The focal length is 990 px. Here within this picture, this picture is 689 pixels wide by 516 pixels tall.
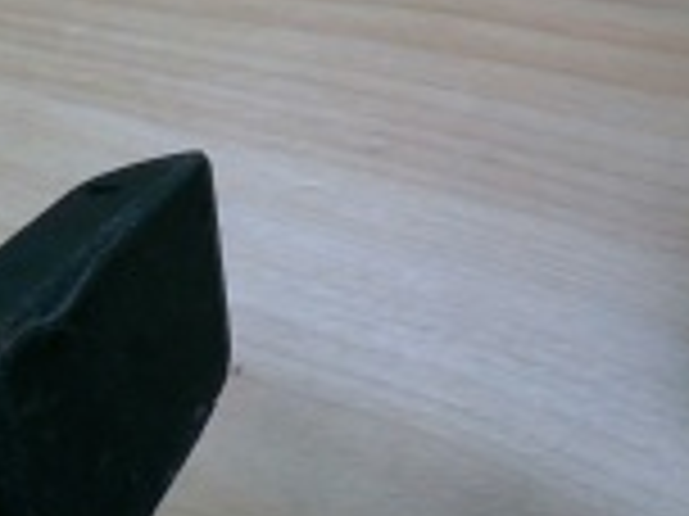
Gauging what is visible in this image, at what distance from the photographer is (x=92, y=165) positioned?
180 millimetres

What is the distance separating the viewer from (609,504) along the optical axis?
0.447ft

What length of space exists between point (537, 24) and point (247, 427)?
0.298 ft

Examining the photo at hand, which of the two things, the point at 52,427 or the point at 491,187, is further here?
the point at 491,187

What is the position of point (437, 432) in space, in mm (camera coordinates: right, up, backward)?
(14, -25, -146)

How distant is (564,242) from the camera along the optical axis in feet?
0.520

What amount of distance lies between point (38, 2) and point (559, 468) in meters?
0.135

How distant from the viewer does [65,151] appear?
0.182m

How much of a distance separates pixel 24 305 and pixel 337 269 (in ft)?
0.310

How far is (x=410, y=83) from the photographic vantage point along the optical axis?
0.590ft

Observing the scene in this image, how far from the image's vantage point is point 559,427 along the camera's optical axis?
14.3cm

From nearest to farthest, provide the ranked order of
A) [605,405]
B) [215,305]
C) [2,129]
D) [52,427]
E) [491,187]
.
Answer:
1. [52,427]
2. [215,305]
3. [605,405]
4. [491,187]
5. [2,129]

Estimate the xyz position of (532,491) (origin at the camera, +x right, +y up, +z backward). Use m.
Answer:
(0.027, -0.033, -0.139)

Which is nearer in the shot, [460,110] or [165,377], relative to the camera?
[165,377]

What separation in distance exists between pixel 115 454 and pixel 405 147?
104mm

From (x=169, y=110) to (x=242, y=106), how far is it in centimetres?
1.3

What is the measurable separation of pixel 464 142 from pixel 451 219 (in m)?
0.016

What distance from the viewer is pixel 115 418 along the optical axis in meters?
0.078

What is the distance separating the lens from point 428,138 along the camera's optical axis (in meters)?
0.173

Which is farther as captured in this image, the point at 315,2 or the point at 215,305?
the point at 315,2

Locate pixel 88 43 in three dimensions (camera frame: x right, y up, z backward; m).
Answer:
(-0.047, 0.041, -0.195)

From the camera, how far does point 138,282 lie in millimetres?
79

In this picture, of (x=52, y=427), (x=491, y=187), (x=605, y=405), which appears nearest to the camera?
(x=52, y=427)
